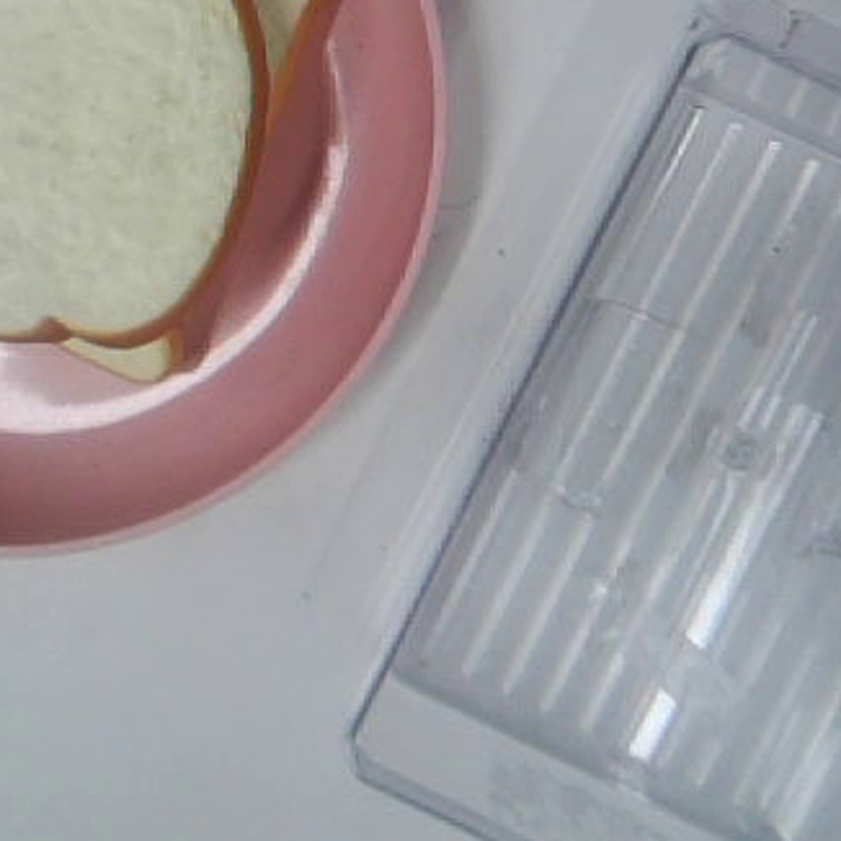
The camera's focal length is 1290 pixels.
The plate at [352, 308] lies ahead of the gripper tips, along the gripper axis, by 7.2 inches.
